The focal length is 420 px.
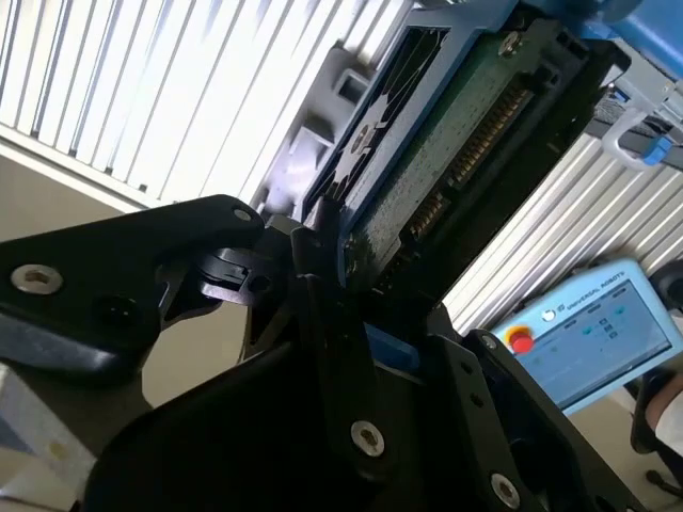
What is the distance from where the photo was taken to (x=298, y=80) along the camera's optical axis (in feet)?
1.464

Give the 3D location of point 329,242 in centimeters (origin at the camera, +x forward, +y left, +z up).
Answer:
(12.7, 0.3, 0.3)

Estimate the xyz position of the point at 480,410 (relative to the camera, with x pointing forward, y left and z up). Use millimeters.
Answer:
(86, -29, -32)

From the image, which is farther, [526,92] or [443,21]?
[443,21]

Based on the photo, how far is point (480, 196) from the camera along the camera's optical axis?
0.101 metres

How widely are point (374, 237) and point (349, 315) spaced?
0.107 ft

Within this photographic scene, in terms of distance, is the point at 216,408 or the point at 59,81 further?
the point at 59,81

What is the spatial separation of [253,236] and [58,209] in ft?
5.135

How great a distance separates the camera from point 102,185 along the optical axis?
504 millimetres

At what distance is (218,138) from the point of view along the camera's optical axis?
0.474 m

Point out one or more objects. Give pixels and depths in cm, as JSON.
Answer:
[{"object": "teach pendant", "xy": [592, 332], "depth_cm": 57.1}]

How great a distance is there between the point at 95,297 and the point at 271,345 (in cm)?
4.0

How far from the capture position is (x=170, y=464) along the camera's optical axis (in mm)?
57

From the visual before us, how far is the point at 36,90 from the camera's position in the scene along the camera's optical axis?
0.446 m

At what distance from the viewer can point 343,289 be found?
0.338 feet

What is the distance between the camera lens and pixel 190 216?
0.102 m

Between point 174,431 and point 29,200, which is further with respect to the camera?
point 29,200

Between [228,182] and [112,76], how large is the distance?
16.1cm
